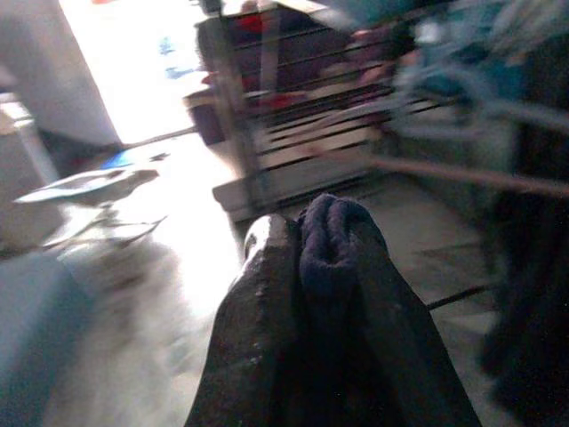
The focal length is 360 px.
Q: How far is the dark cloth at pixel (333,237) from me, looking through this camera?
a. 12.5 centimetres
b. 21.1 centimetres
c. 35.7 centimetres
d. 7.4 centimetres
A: d. 7.4 centimetres
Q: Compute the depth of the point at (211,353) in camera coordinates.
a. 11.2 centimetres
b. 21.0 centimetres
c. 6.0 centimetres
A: c. 6.0 centimetres
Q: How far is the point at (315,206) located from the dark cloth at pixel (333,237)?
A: 1.6 centimetres
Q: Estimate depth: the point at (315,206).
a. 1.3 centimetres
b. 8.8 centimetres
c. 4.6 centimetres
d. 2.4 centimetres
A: b. 8.8 centimetres
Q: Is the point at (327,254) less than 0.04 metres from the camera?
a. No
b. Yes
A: a. No
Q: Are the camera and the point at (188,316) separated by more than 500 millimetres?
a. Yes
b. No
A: a. Yes
